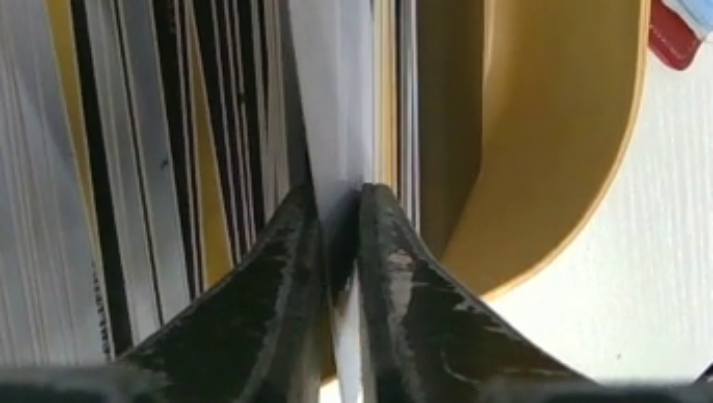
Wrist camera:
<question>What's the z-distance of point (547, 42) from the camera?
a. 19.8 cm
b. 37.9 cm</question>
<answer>a.</answer>
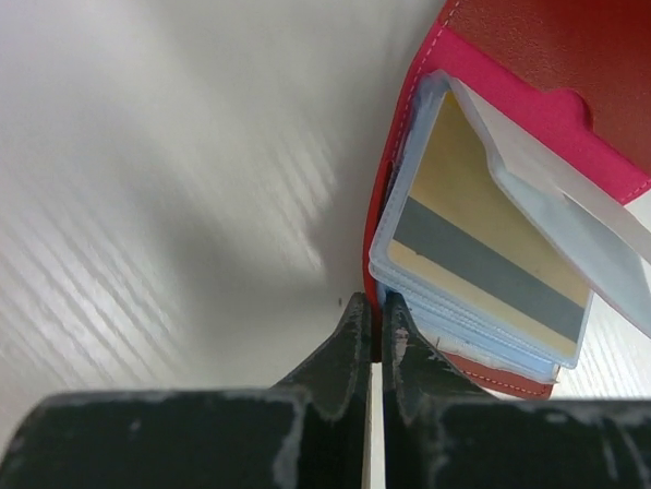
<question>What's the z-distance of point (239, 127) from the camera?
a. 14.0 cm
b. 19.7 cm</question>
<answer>a.</answer>
